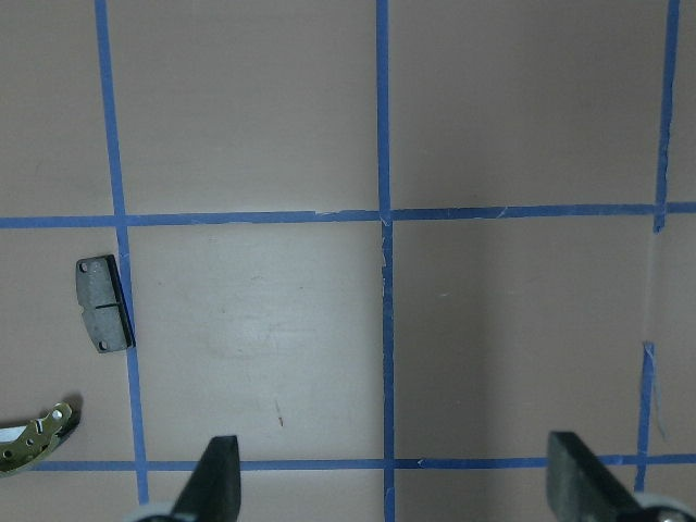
[request] Distance of the spot at [301, 455] from camera < 90 cm? (yes/no)
[reply] Yes.
[request] What's the z-distance of the spot at [410, 486] from the camera, in cm?
[reply] 48.8 cm.
[request] How far away from the viewer does the spot at [586, 202] sit, in cm?
[reply] 44.6 cm.
[request] Report the depth value at the spot at [636, 334]. [cm]
[reply] 46.2 cm.
[request] Looking at this photo, what's the depth of the spot at [21, 405], in cm?
[reply] 48.4 cm.
[request] How far away does the spot at [563, 270] sit from the point where this was shot, in cm?
[reply] 45.5 cm.
[request] Let me check the distance from the spot at [410, 486] to the spot at [616, 123]. [cm]
[reply] 38.2 cm.
